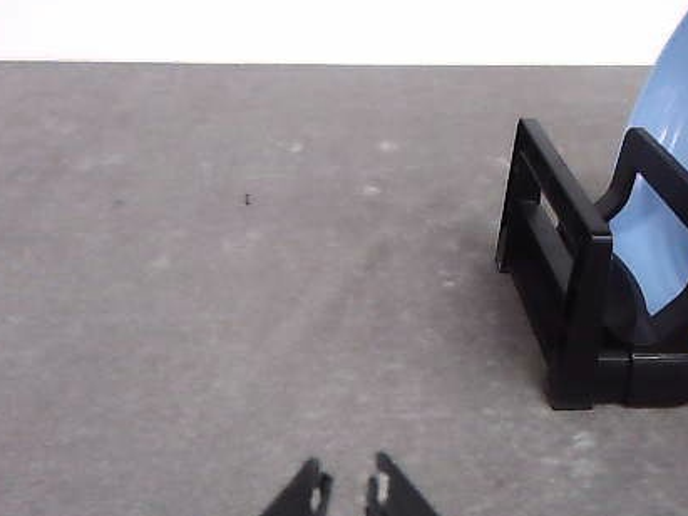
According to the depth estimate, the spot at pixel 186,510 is 26 cm from the camera.
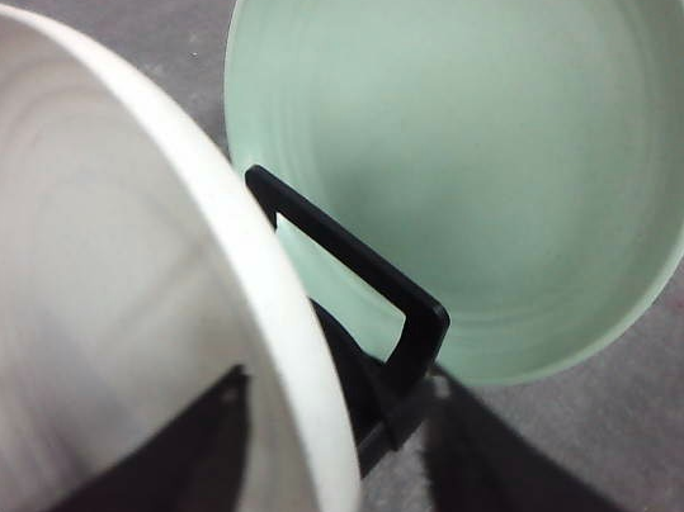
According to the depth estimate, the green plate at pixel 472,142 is 23 cm from the camera.
